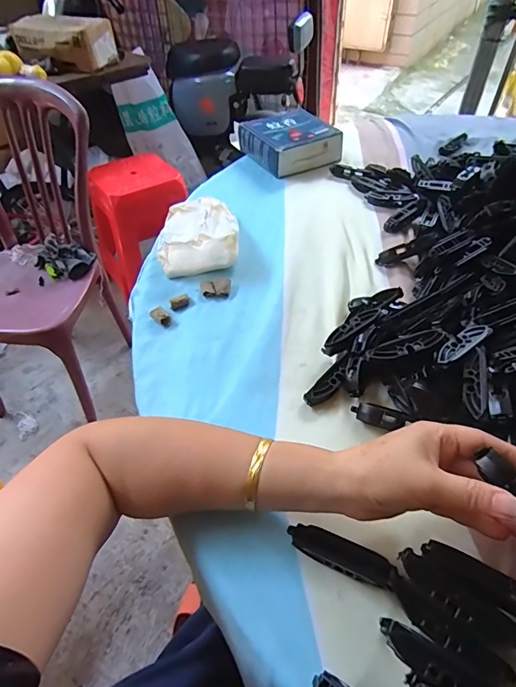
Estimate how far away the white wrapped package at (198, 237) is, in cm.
56.0
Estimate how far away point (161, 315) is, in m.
0.47
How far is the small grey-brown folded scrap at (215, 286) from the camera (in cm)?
50.7
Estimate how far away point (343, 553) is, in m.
0.29
